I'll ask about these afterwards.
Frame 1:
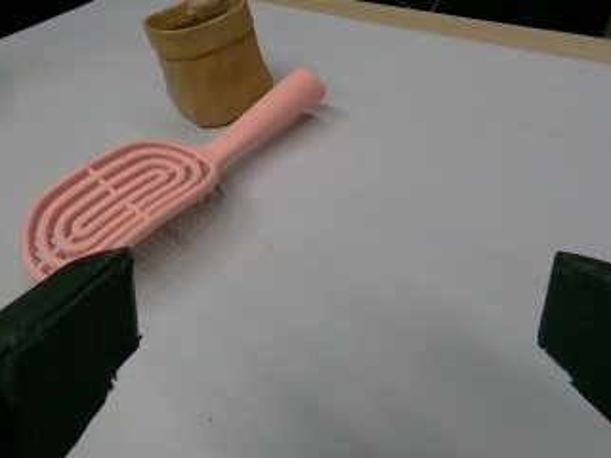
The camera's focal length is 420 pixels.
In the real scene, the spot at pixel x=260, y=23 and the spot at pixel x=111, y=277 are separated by 0.448 m, point to point.
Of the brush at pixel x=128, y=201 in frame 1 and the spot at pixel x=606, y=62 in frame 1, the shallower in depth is the brush at pixel x=128, y=201 in frame 1.
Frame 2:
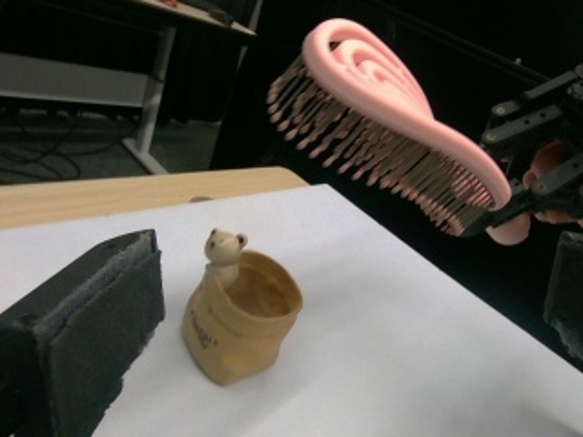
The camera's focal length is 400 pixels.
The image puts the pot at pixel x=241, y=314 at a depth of 0.270 m.
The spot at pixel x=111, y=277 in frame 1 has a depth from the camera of 0.073 m.
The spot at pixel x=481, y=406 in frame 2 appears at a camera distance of 0.388 m.
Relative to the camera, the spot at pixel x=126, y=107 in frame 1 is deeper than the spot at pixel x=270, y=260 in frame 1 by 0.141 m.
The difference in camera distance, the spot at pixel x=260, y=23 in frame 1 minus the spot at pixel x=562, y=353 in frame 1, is 0.371 m.
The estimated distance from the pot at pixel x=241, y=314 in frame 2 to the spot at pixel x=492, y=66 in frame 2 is 1.221 m.
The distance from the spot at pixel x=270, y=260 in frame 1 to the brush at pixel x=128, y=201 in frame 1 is 0.085 m.
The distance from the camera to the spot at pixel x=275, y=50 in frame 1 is 0.405 m.
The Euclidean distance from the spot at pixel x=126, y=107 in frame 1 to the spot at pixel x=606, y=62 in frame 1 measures 0.390 m.
